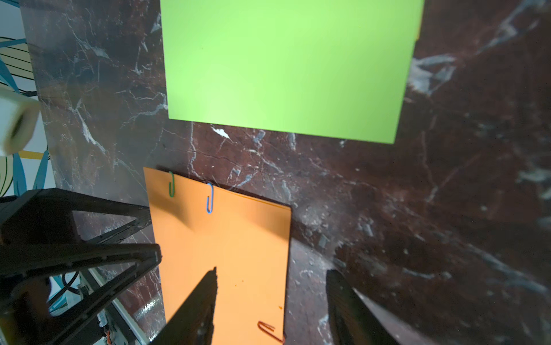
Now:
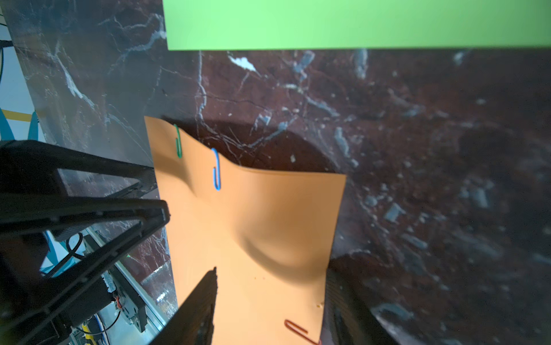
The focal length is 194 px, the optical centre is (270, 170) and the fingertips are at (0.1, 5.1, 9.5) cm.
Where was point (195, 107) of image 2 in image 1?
[187, 159]
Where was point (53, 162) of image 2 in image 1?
[70, 205]
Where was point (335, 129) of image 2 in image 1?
[282, 181]
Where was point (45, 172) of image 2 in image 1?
[63, 215]
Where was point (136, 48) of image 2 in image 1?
[145, 113]
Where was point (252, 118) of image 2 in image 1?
[228, 170]
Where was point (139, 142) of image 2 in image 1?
[142, 183]
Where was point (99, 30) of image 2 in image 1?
[116, 97]
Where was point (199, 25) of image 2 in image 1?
[191, 105]
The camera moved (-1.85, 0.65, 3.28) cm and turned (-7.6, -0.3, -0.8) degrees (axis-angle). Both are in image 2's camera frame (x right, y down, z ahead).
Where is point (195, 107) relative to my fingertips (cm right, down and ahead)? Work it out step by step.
Match in image 1: (187, 159)
Lens distortion: small, but non-square pixels can throw off triangulation
Depth ≈ 11.6 cm
Right of the camera ≈ -4.5 cm
Down from the camera ≈ -3.5 cm
Offset = (right, down, depth) - fingertips = (-4.5, -3.5, 11.6) - (0.1, 5.1, 9.5) = (-4.6, -8.6, 2.1) cm
Would the fingertips close on that exact spot? no
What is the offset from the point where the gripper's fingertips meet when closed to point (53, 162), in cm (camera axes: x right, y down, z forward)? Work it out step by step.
Match in image 1: (70, 205)
Lens distortion: small
Corrected for the turn = (70, 205) rotated by (7.6, 0.3, 0.8) degrees = (75, 176)
Shift in x = 75 - 53 = 22 px
Pixels from centre = 75 - 270 = -195 px
Depth = (focal length · move right - pixels from centre · move ahead) / shift = (194 · (-1.85) - (-195) · 3.28) / 22 = (-358.9 - (-639.6)) / 22 = 280.7 / 22 = 12.8 cm
Right of the camera = (x - centre x) · depth / focal length = (53 - 270) · 12.8 / 194 = -14.3 cm
Down from the camera = (y - centre y) · depth / focal length = (162 - 170) · 12.8 / 194 = -0.5 cm
Offset = (right, down, depth) - fingertips = (-14.3, -0.5, 12.8) - (0.1, 5.1, 9.5) = (-14.4, -5.6, 3.3) cm
Would the fingertips close on that exact spot? no
